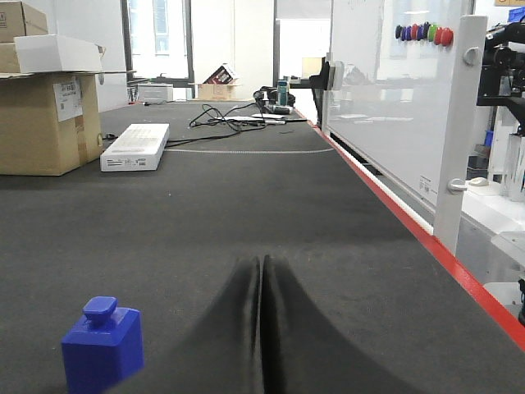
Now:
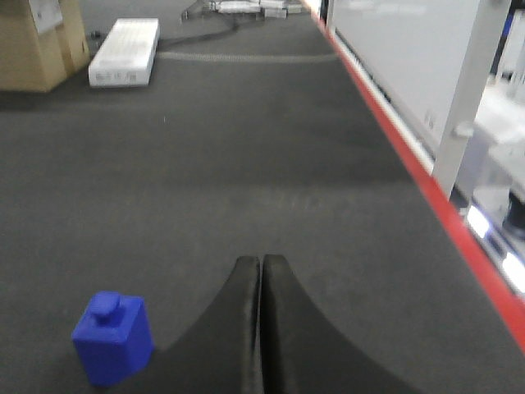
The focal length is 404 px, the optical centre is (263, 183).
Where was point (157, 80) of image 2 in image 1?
[164, 167]
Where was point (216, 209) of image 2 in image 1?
[217, 261]
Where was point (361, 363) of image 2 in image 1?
on the gripper
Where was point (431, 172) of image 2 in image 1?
[432, 232]
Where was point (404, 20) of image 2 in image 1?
[391, 106]
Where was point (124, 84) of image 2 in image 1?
[133, 169]
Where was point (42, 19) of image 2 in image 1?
[64, 109]
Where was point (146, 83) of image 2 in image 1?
[154, 168]
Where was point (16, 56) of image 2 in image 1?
[36, 141]
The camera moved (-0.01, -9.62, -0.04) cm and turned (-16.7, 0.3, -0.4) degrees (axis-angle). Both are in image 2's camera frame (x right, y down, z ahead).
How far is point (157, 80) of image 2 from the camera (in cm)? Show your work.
Same point in image 1: (164, 167)
Lens distortion: small
Corrected for the turn = (164, 167) rotated by (16.7, -0.3, 0.4) degrees = (157, 43)
Parallax in y = 43 - 80 = -37 px
Pixels from centre = 43 - 183 = -140 px
Depth = (focal length * move down - pixels from centre * move ahead) / parallax = (404 * (-9.62) - (-140) * (-0.04)) / (-37) = (-3886.48 - 5.6) / (-37) = -3892.08 / (-37) = 105.2 cm
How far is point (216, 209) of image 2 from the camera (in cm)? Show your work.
Same point in image 1: (217, 261)
Lens distortion: small
Corrected for the turn = (217, 261) rotated by (16.7, -0.3, 0.4) degrees = (215, 142)
Parallax in y = 142 - 209 = -67 px
Pixels from centre = 142 - 183 = -41 px
Depth = (focal length * move down - pixels from centre * move ahead) / parallax = (404 * (-9.62) - (-41) * (-0.04)) / (-67) = (-3886.48 - 1.64) / (-67) = -3888.12 / (-67) = 58.0 cm
